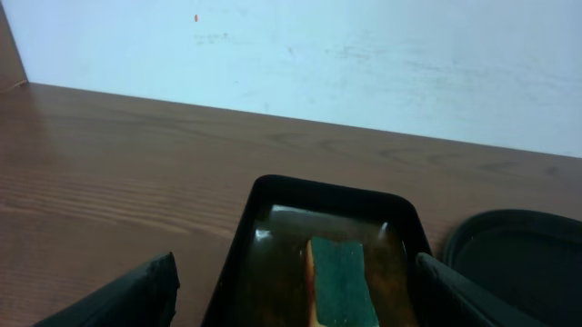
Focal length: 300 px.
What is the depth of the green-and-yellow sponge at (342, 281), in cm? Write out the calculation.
Real size ~ 4.6 cm
Edges: (314, 284), (366, 280)
Size in pixels = sqrt((366 - 314)**2 + (284 - 280)**2) = 52 px
Distance = focal length * real size / size in pixels = 300 * 4.6 / 52 = 26.5 cm
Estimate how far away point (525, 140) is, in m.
0.60
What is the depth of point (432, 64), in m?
0.53
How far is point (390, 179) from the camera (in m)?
0.46
